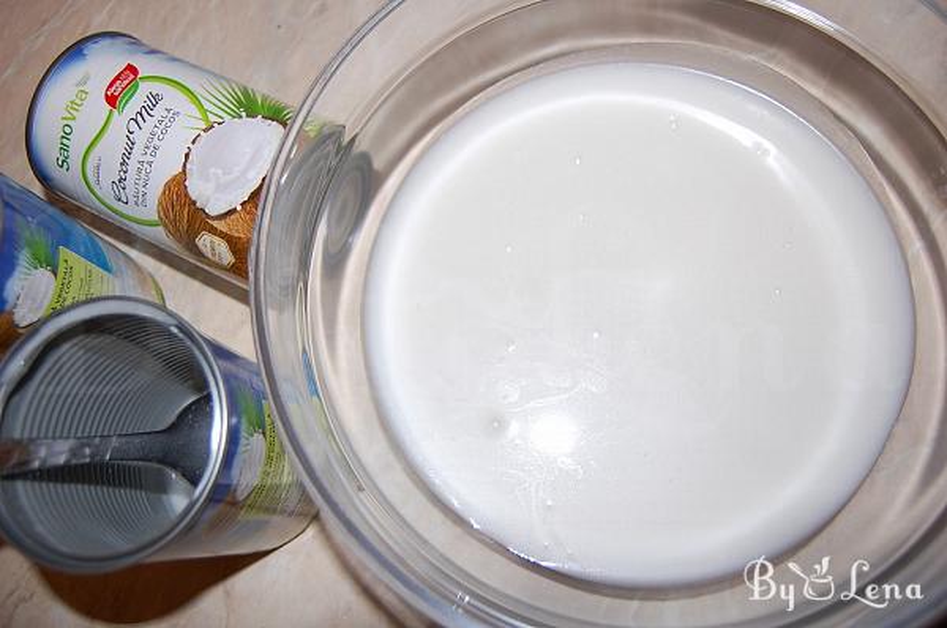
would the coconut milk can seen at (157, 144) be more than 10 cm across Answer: No.
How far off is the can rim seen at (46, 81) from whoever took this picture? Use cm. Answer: 58.1 cm.
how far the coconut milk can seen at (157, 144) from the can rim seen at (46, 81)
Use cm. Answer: 6.0 cm.
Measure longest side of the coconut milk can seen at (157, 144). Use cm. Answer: 10.6 cm.
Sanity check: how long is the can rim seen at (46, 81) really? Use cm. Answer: 6.5 cm.
